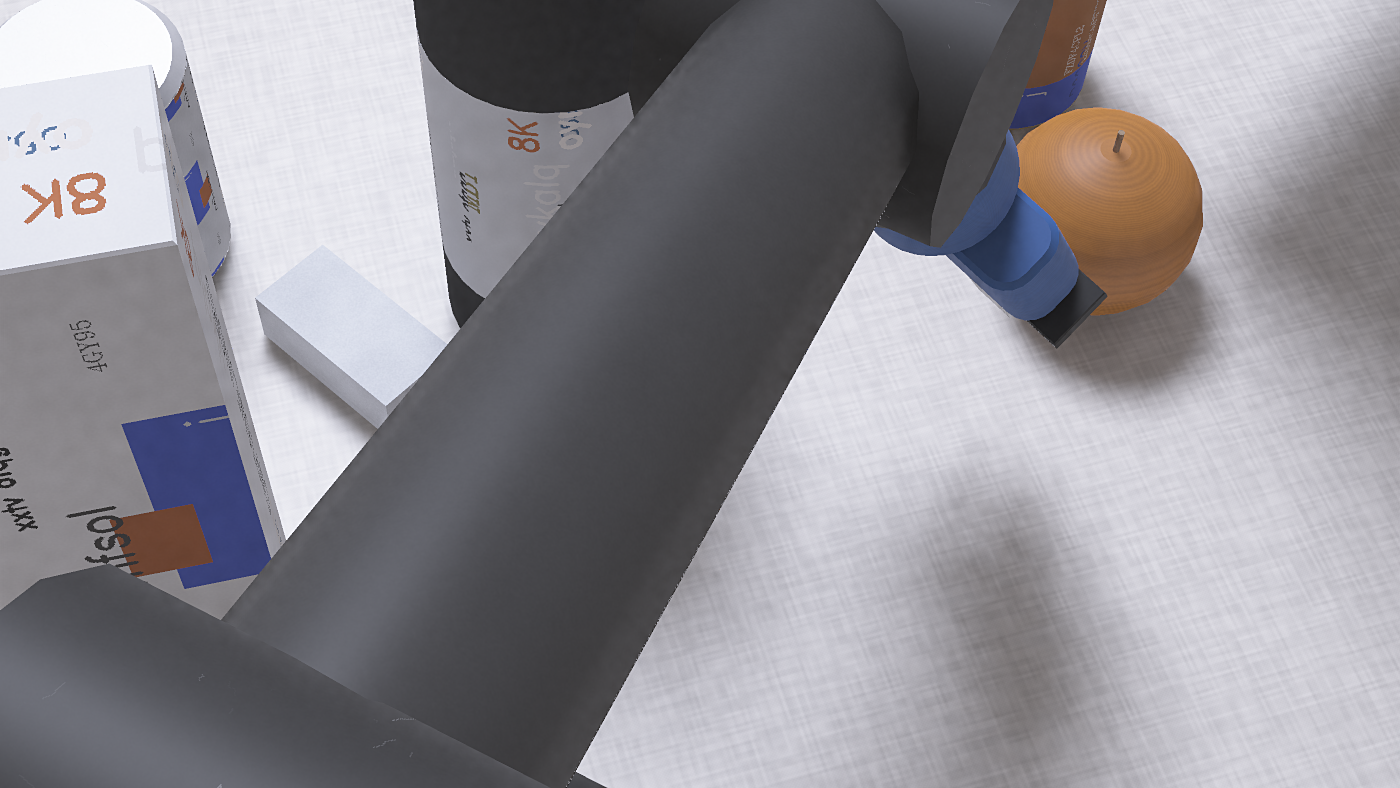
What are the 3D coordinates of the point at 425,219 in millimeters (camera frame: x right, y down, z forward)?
(-111, -71, 836)

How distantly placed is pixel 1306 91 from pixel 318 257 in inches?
16.78

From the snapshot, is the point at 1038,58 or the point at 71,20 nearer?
the point at 71,20

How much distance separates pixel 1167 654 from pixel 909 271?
18.8 centimetres

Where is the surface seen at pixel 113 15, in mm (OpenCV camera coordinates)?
(-211, -136, 744)

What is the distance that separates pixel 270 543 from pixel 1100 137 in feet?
1.190

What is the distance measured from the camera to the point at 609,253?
0.379m

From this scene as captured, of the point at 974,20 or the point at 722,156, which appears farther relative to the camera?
the point at 974,20

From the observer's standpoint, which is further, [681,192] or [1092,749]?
[1092,749]

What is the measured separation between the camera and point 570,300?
365 mm

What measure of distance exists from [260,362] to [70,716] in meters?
0.548

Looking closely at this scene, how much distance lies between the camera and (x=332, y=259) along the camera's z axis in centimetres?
79.4

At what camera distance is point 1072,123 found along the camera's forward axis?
784 millimetres

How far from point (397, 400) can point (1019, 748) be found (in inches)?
10.14

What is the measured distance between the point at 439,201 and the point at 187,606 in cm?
47.4

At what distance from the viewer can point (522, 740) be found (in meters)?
0.298

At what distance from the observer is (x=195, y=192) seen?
772mm

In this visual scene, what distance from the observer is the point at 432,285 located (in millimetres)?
819

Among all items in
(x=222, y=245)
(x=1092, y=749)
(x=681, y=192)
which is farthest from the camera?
(x=222, y=245)

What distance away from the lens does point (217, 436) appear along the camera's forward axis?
1.675 feet

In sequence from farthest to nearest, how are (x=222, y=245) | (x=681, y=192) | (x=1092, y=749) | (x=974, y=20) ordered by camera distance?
(x=222, y=245) → (x=1092, y=749) → (x=974, y=20) → (x=681, y=192)

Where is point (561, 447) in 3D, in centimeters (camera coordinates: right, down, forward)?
(-2.2, 0.9, 33.3)

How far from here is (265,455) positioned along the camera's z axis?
2.539 ft
